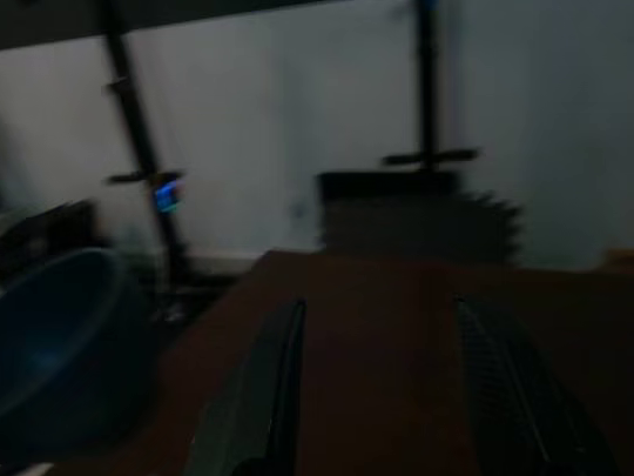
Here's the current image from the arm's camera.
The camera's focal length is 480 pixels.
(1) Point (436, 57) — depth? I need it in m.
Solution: 1.070 meters
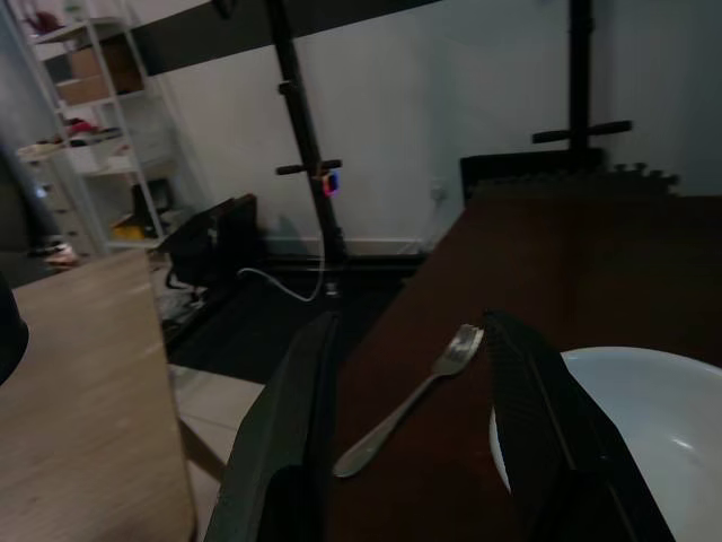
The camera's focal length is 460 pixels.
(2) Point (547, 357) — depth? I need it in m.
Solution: 0.085 meters
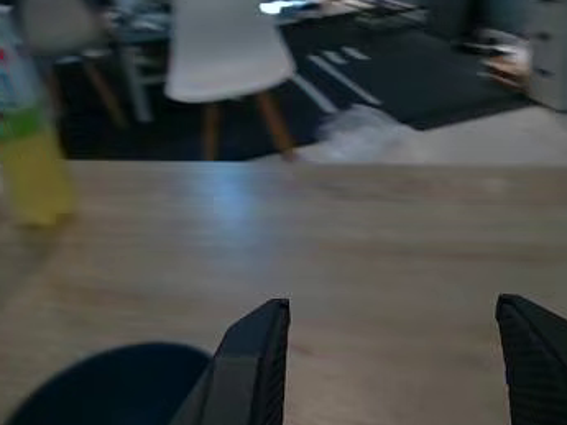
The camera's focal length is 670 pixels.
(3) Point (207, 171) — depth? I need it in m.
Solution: 0.608 meters
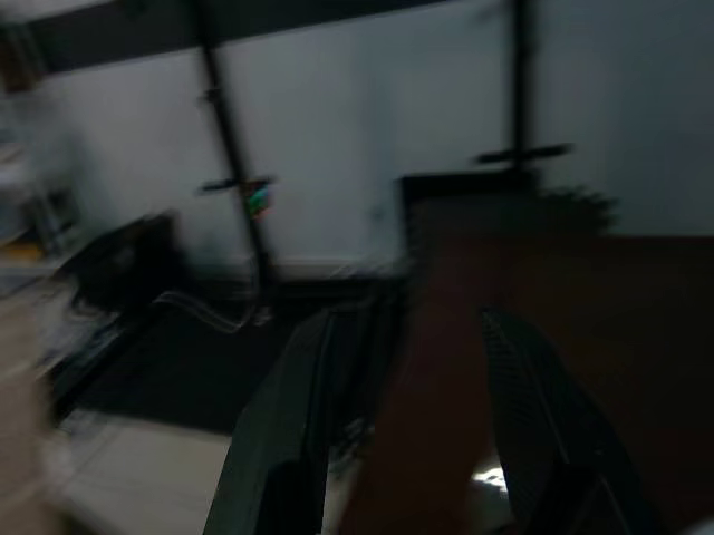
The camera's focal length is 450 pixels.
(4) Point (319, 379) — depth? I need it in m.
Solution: 0.081 meters
